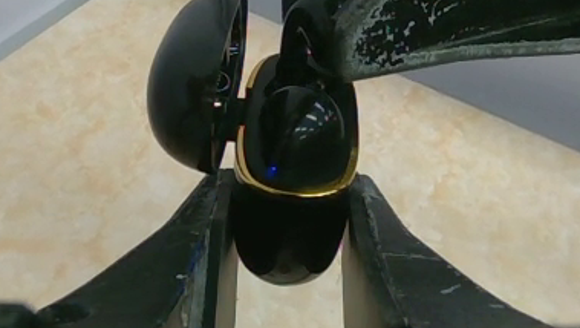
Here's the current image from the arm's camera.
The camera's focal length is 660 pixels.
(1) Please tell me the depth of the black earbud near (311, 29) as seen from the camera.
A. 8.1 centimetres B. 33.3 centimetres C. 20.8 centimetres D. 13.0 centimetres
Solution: D
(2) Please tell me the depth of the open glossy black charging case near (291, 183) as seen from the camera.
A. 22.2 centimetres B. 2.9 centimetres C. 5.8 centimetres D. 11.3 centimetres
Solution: D
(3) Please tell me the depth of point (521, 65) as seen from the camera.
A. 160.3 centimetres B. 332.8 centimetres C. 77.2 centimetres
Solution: C
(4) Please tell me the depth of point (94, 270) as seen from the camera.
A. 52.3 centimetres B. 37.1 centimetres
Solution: A
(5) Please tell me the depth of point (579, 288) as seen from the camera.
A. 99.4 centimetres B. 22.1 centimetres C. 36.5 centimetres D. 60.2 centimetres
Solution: D
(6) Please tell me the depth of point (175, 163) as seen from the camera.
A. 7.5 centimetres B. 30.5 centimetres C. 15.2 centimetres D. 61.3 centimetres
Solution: D
